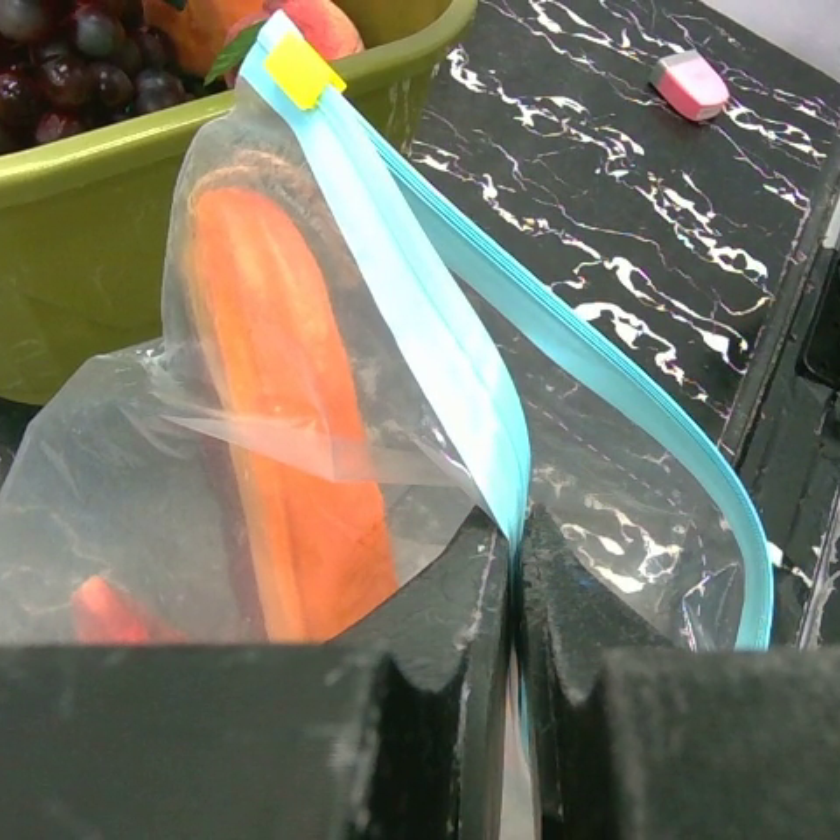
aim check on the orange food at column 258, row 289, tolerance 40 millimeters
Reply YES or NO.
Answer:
NO
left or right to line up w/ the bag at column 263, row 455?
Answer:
Left!
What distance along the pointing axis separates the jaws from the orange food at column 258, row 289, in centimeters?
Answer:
About 4.5 centimeters, forward only.
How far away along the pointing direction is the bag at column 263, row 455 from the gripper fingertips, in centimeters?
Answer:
About 1.4 centimeters.
